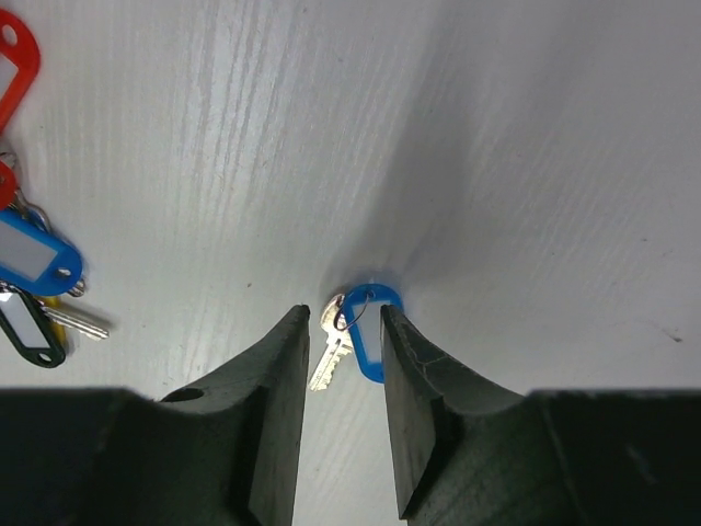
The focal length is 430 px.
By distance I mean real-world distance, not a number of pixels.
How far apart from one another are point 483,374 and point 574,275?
0.175ft

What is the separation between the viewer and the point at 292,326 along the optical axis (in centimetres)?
11.8

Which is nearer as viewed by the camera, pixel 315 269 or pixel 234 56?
pixel 234 56

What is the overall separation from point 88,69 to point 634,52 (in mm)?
162

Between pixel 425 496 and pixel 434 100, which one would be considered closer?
pixel 425 496

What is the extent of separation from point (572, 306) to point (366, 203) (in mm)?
84

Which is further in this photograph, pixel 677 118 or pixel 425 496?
pixel 677 118

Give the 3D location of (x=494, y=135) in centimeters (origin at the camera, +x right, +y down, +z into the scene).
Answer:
(4.4, -3.9, 13.0)

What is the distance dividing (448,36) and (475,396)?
0.321ft

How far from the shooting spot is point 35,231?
15.8cm

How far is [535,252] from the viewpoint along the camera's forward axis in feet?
0.479

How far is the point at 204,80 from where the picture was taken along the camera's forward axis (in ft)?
0.431

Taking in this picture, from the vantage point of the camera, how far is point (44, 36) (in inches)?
5.14

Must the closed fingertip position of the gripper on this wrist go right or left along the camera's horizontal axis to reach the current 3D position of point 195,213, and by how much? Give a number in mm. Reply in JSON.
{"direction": "left", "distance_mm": 54}

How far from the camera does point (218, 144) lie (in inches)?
5.52

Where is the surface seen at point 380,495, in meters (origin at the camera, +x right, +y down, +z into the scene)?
(0.015, 0.118, 0.218)

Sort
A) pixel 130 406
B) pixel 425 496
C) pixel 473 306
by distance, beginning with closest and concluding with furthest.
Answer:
1. pixel 130 406
2. pixel 425 496
3. pixel 473 306

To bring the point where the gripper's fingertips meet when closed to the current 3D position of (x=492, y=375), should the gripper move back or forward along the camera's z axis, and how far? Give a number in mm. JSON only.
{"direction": "forward", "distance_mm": 23}

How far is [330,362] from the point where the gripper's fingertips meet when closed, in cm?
3.8

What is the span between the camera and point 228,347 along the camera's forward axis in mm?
181

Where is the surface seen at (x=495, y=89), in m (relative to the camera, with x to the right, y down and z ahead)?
(0.042, -0.051, 0.124)

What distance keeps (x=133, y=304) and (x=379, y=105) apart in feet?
0.415

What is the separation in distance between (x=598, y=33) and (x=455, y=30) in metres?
0.038

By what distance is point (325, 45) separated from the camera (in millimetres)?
123

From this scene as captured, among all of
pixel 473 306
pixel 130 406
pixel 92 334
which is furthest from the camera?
pixel 92 334

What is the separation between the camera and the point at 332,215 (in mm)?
148

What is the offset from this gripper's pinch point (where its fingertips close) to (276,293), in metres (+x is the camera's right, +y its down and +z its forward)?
(-0.027, -0.006, 0.016)
